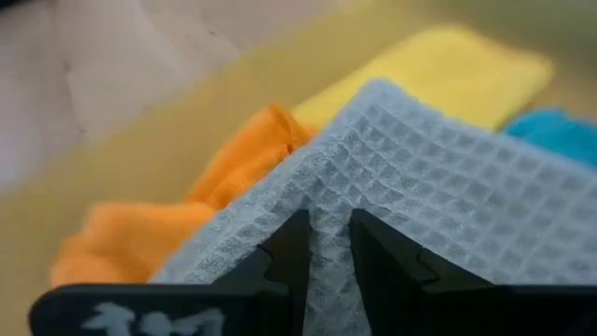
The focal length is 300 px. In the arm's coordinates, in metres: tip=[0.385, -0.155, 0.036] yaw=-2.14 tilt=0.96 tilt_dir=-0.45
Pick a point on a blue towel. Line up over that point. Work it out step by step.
Blue towel: at (560, 131)
Going straight down, the gripper lands at: (328, 220)
Offset right in the image ≈ 0.108 m
Offset up in the image ≈ 0.047 m
Image right, in the arm's axes = (cos(yaw), sin(yaw)) = (cos(-2.14), sin(-2.14)) = (-0.539, -0.842)
Image up, in the arm's axes = (-sin(yaw), cos(yaw)) = (0.842, -0.539)
Move = offset right × image right + offset up × image up = 0.108 × (-0.539, -0.842) + 0.047 × (0.842, -0.539) = (-0.019, -0.116) m
New position = tip + move = (0.385, -0.155) + (-0.019, -0.116) = (0.366, -0.271) m
Length of the move = √((-0.019)² + (-0.116)²) = 0.118 m
Lined up to begin with (within 0.02 m)? 0.118 ≥ 0.02, so no
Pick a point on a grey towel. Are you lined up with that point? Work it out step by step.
Grey towel: at (421, 195)
Going straight down, the gripper lands at: (328, 220)
Offset right in the image ≈ 0.036 m
Offset up in the image ≈ 0.011 m
Image right, in the arm's axes = (cos(yaw), sin(yaw)) = (cos(-2.14), sin(-2.14)) = (-0.539, -0.842)
Image up, in the arm's axes = (-sin(yaw), cos(yaw)) = (0.842, -0.539)
Move = offset right × image right + offset up × image up = 0.036 × (-0.539, -0.842) + 0.011 × (0.842, -0.539) = (-0.010, -0.036) m
New position = tip + move = (0.385, -0.155) + (-0.010, -0.036) = (0.375, -0.191) m
Length of the move = √((-0.010)² + (-0.036)²) = 0.037 m
Lined up (within 0.02 m)? 0.037 ≥ 0.02, so no
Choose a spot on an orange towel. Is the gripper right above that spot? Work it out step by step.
Orange towel: at (140, 229)
Going straight down, the gripper lands at: (328, 220)
Offset right in the image ≈ -0.078 m
Offset up in the image ≈ 0.003 m
Image right, in the arm's axes = (cos(yaw), sin(yaw)) = (cos(-2.14), sin(-2.14)) = (-0.539, -0.842)
Image up, in the arm's axes = (-sin(yaw), cos(yaw)) = (0.842, -0.539)
Move = offset right × image right + offset up × image up = -0.078 × (-0.539, -0.842) + 0.003 × (0.842, -0.539) = (0.045, 0.064) m
New position = tip + move = (0.385, -0.155) + (0.045, 0.064) = (0.430, -0.091) m
Length of the move = √(0.045² + 0.064²) = 0.078 m
Lined up (within 0.02 m)? 0.078 ≥ 0.02, so no
